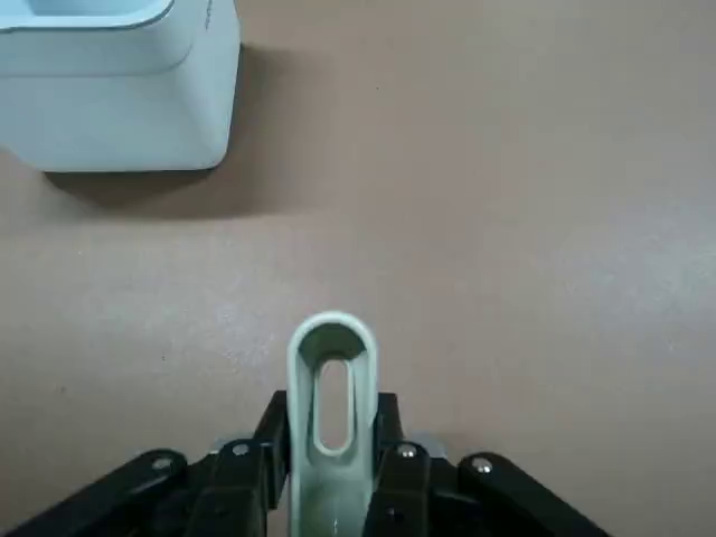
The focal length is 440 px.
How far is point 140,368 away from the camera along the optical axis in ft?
0.820

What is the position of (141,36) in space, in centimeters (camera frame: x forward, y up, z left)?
(19.9, 11.0, 10.1)

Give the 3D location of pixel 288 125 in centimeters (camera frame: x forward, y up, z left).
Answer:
(32.2, 11.1, 5.3)

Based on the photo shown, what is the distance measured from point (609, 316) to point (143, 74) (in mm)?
296

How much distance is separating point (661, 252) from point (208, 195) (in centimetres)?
30.6

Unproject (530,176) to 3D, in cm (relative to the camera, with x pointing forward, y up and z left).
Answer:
(30.7, 7.0, -12.1)

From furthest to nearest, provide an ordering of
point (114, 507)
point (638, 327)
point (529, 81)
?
point (529, 81) > point (638, 327) > point (114, 507)

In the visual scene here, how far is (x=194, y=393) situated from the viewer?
245 mm

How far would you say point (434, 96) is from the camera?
33.5 cm

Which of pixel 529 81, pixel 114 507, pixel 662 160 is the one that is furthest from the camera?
pixel 529 81

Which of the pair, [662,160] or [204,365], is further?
[662,160]

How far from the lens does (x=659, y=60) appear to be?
0.353 metres

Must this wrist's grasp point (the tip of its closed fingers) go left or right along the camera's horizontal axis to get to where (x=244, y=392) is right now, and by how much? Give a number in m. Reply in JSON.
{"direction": "left", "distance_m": 0.057}

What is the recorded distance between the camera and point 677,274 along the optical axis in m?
0.278

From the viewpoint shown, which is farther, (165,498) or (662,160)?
(662,160)

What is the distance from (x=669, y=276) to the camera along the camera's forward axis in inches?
10.92

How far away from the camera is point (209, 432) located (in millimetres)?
237

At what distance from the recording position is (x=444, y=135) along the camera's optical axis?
32.0 cm

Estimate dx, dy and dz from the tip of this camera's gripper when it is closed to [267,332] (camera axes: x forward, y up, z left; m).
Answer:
(0.103, 0.016, 0.047)

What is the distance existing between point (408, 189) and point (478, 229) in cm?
5.5

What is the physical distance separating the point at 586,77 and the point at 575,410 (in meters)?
0.262

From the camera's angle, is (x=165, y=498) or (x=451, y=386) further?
(x=451, y=386)

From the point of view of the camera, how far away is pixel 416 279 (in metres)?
0.274

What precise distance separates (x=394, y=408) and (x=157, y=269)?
0.203 meters

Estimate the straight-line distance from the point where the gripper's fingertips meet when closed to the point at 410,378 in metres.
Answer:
0.101

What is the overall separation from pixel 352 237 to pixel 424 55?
17.8cm

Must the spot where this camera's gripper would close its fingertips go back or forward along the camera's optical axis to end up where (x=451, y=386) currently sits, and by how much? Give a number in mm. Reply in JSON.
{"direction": "forward", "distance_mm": 92}
